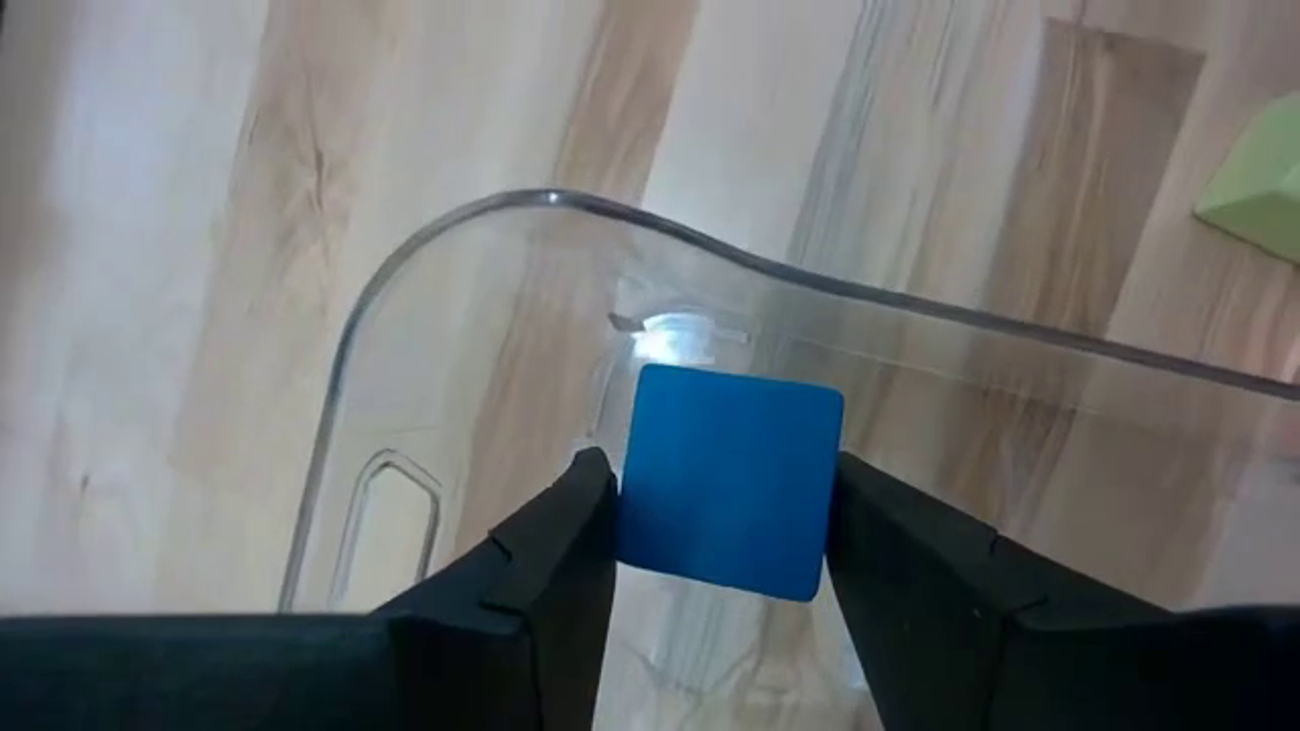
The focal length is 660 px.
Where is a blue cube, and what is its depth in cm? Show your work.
Pixel: (730, 484)
Edges: (713, 584), (742, 376)
Size in pixels = sqrt((742 - 713)^2 + (584 - 376)^2) = 210 px
Actual size: about 3.0 cm
Depth = focal length * actual size / size in pixels = 660 * 3.0 / 210 = 9.4 cm
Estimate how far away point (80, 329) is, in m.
0.23
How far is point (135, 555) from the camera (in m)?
0.23
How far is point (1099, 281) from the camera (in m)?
0.18
